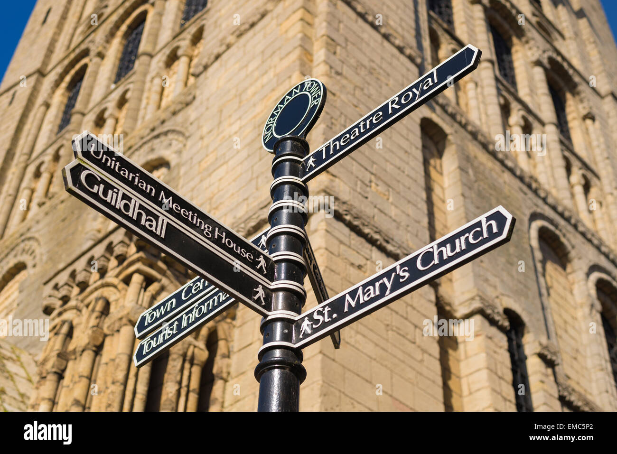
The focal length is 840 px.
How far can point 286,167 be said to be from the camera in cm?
436

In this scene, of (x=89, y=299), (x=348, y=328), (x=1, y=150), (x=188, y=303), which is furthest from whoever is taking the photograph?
(x=1, y=150)

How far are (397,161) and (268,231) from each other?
7095 mm

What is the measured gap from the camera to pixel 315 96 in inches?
175

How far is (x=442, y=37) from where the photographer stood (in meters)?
16.9

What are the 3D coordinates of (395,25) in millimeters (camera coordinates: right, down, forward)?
(1406, -3273, 13602)

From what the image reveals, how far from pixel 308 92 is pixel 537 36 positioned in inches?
689

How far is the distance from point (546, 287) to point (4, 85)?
17441 millimetres

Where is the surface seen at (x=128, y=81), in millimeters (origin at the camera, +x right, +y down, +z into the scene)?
(-3848, -3121, 17953)

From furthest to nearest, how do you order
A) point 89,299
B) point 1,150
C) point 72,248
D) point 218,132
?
1. point 1,150
2. point 72,248
3. point 218,132
4. point 89,299

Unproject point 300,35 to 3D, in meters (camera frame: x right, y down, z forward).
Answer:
(-0.11, -2.60, 11.38)

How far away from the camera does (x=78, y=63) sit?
72.5 feet

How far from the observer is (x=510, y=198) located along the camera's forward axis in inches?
553

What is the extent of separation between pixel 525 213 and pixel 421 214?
156 inches

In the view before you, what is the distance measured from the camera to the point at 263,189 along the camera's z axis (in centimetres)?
991

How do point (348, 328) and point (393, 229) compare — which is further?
point (393, 229)

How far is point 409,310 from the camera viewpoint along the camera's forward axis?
935cm

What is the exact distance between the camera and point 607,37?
25156 millimetres

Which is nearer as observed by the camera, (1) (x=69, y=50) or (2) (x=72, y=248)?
(2) (x=72, y=248)

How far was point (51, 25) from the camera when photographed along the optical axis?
2492 cm

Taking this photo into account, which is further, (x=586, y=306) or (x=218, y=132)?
(x=586, y=306)

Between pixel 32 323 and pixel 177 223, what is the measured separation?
1046 centimetres

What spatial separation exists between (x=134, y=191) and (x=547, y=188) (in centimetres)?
1356
